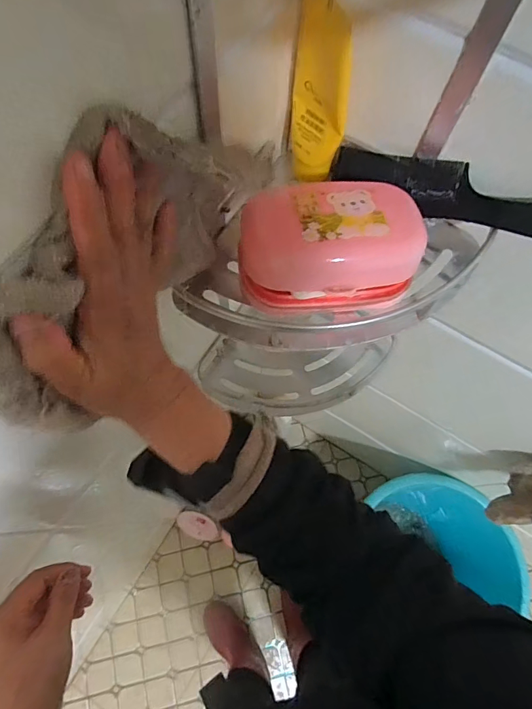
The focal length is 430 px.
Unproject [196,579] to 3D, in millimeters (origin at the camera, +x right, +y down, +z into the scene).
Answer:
(-192, 618, 1177)

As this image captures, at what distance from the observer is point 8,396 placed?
0.229m

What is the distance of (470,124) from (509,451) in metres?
0.575

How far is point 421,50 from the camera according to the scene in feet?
0.987

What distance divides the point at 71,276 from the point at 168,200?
0.318 ft

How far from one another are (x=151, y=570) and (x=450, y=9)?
4.271 ft

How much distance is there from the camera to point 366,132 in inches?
14.55

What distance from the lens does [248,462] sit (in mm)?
301

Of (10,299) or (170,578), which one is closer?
(10,299)

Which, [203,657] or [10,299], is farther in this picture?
[203,657]

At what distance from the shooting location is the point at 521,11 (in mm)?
249

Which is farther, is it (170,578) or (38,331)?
(170,578)

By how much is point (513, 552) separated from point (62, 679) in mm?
904

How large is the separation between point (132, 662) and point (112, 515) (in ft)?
1.204

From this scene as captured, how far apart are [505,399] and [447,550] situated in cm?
70.5

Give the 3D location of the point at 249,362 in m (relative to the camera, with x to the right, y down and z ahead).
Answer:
(-0.024, 0.012, 0.628)

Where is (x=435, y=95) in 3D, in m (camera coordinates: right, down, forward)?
(0.126, -0.192, 0.318)

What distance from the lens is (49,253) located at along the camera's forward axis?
20.6 cm

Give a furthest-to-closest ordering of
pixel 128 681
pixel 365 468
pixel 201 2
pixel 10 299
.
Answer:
pixel 365 468 > pixel 128 681 > pixel 201 2 > pixel 10 299

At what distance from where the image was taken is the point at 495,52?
27.3 cm

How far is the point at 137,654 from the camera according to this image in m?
1.115

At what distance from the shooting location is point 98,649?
3.666 feet

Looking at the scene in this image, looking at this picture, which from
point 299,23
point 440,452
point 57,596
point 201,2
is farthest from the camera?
point 440,452
